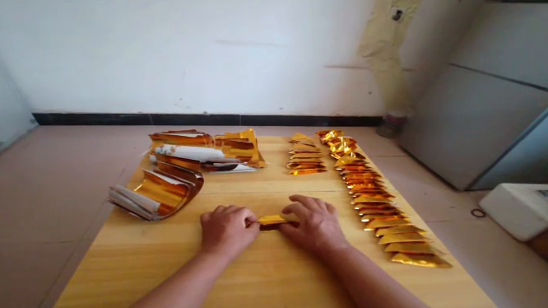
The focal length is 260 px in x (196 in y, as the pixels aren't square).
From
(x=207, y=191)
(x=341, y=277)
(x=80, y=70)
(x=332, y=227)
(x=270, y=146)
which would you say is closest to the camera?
(x=341, y=277)

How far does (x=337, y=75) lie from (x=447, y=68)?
621 millimetres

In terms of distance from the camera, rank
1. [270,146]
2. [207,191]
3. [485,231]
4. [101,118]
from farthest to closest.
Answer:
[101,118] > [485,231] > [270,146] > [207,191]

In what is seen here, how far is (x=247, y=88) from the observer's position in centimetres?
168.3

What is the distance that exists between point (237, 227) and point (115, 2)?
164.5 cm

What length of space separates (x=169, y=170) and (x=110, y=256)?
210mm

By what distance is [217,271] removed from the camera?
0.357 meters

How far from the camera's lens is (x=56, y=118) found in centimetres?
170.6

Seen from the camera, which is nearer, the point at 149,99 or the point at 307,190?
the point at 307,190

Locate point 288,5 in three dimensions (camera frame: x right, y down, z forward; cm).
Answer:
(8.3, -111.7, 141.0)

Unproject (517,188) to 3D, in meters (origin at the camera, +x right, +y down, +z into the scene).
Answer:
(1.082, 0.202, 1.191)

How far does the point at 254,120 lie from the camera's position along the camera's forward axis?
197.7cm

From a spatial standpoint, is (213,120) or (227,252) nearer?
(227,252)

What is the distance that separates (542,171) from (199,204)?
1.857 meters

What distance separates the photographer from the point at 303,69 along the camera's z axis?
1687 mm

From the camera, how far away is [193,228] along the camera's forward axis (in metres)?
0.472

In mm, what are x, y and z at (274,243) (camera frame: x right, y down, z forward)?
(1, 203, 455)

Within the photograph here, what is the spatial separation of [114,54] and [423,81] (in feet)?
6.124

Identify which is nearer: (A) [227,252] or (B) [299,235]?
(A) [227,252]

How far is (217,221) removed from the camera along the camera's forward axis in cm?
42.4

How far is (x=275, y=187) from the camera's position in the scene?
1.924 feet

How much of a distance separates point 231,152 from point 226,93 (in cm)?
115.3

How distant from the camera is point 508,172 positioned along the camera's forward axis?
1372mm
